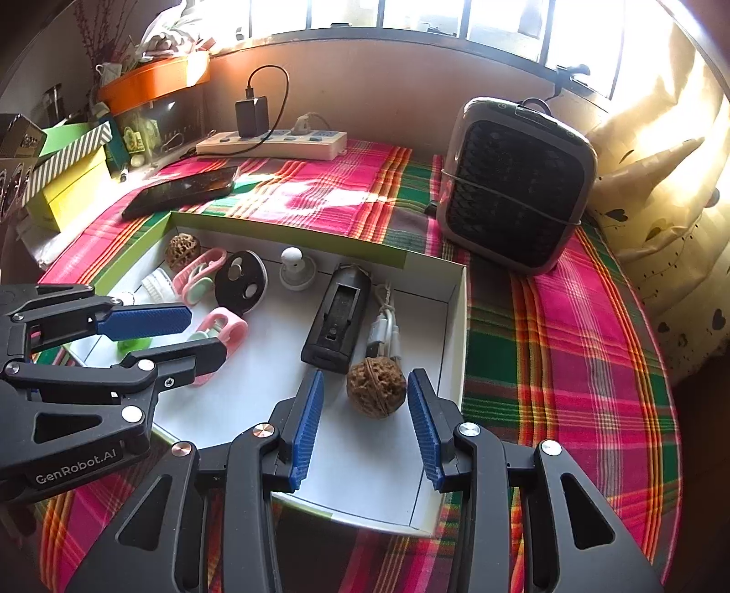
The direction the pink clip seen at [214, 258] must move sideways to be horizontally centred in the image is right.
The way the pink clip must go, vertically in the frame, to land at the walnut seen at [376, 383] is down.
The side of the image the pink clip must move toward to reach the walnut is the right.
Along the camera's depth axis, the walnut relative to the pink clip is closer.
